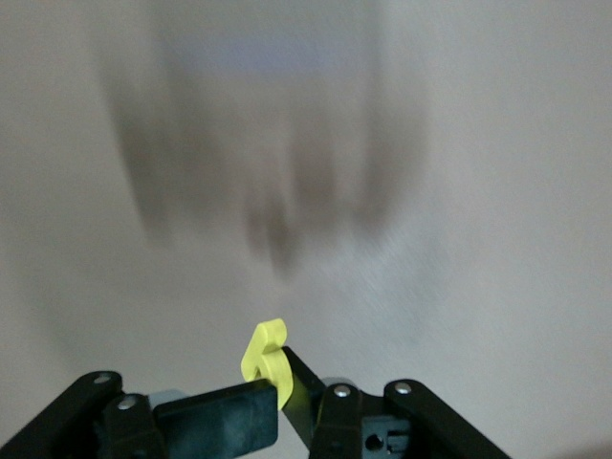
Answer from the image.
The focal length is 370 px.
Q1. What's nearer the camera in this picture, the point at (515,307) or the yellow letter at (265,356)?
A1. the yellow letter at (265,356)

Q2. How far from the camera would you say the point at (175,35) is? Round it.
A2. approx. 6 inches

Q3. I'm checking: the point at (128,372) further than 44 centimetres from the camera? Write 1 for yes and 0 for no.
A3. 0

